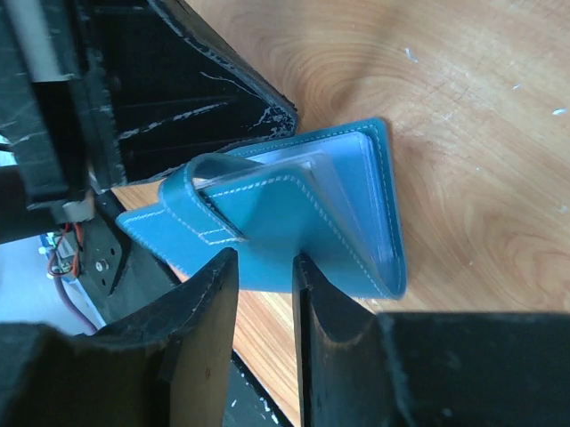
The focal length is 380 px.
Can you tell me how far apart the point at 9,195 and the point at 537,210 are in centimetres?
33.7

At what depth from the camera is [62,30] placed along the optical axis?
0.086m

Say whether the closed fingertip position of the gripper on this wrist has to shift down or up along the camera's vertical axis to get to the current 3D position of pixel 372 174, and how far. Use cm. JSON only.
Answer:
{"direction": "up", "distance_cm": 3.3}

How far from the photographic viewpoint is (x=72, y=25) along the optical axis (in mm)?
89

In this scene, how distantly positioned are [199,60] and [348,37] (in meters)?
0.065

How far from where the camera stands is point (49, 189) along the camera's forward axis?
114mm

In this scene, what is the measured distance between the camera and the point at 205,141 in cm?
15.2

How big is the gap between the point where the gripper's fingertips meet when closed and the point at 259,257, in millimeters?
4

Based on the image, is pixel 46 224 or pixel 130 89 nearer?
pixel 130 89

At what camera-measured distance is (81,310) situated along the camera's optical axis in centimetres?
37.2

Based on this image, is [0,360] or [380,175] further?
[380,175]

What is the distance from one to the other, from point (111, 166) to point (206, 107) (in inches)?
1.56

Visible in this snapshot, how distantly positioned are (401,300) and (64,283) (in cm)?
35.7

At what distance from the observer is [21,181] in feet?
0.974

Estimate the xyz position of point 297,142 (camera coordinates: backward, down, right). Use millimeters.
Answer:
(-173, -32, 6)

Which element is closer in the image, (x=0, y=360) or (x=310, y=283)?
(x=0, y=360)

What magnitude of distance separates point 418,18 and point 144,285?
260 mm

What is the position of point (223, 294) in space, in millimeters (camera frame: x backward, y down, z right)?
(-112, 24, -18)

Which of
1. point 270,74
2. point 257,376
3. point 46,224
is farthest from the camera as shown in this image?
point 46,224

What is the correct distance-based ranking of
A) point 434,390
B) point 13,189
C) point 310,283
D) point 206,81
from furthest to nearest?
1. point 13,189
2. point 206,81
3. point 310,283
4. point 434,390

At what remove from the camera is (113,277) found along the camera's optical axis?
12.37 inches

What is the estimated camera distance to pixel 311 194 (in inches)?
4.88

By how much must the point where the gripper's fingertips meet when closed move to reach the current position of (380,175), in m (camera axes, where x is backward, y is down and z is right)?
(-0.007, -0.033, 0.047)

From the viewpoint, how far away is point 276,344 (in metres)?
0.223

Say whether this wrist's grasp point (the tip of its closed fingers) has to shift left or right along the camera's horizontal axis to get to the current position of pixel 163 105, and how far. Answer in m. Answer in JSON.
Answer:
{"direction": "left", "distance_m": 0.034}

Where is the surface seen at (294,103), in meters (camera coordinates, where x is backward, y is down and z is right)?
(-0.178, -0.051, 0.004)

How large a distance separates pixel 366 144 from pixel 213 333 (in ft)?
0.314
